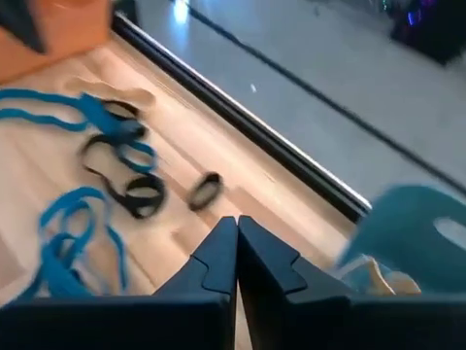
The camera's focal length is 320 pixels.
| fingertips → the teal basket at <437, 233> | 11.2 inches |
